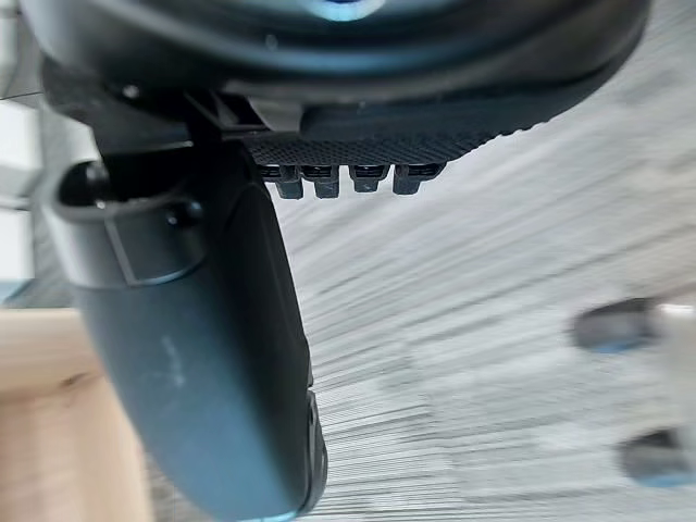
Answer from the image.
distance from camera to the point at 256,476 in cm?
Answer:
7.2 centimetres.
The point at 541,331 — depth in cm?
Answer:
53.7 centimetres.
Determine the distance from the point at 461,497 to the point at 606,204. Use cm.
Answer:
54.7 centimetres.
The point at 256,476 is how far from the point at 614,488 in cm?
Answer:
62.8 centimetres.
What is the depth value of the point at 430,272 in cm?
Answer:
64.6 centimetres.
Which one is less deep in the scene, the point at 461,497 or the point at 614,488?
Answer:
The point at 614,488.
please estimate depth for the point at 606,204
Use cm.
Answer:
50.5 centimetres.
